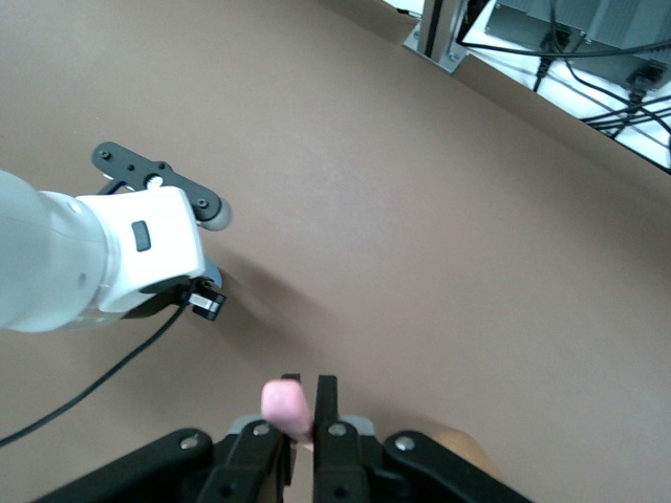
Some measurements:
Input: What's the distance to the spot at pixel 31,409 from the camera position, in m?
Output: 0.565 m
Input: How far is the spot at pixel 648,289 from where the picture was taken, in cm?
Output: 50.2 cm
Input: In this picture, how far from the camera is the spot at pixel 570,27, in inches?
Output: 19.7 in
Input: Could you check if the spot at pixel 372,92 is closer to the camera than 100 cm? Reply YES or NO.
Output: YES
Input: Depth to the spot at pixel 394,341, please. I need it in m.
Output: 0.526 m
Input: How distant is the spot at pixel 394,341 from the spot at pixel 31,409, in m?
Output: 0.516 m
